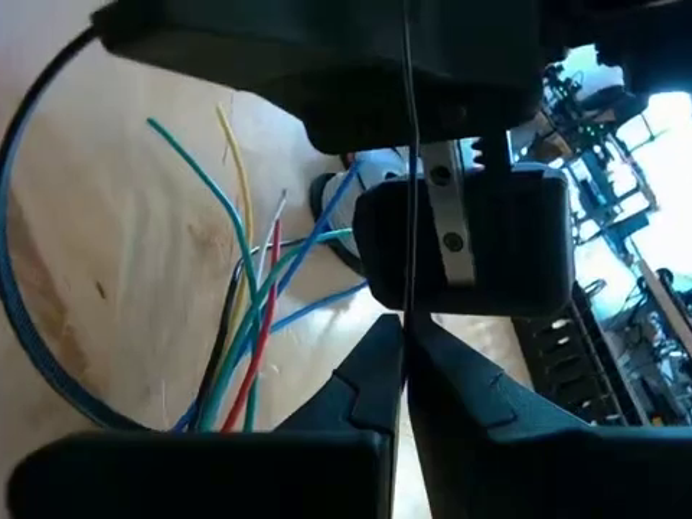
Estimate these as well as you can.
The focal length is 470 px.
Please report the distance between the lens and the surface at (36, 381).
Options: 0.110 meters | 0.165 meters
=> 0.110 meters
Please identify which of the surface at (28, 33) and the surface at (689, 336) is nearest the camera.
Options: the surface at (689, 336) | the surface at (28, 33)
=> the surface at (28, 33)
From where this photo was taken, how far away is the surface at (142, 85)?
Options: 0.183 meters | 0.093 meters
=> 0.183 meters
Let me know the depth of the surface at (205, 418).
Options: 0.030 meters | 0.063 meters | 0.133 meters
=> 0.133 meters
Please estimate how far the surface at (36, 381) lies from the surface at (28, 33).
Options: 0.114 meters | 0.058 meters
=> 0.114 meters
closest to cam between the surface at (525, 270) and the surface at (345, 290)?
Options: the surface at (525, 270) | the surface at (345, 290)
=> the surface at (525, 270)
